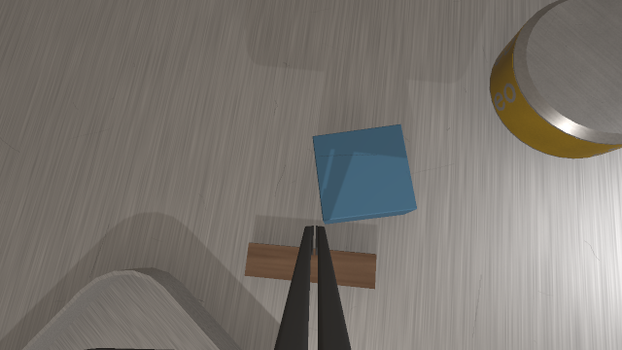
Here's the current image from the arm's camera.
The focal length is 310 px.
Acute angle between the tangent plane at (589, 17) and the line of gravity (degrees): 90 degrees
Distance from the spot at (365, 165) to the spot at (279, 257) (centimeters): 7.0 cm
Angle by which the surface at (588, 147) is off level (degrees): 90 degrees
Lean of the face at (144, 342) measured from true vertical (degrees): 90 degrees
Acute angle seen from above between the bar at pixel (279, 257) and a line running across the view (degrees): 5 degrees
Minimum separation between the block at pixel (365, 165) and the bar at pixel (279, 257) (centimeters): 1.4 cm
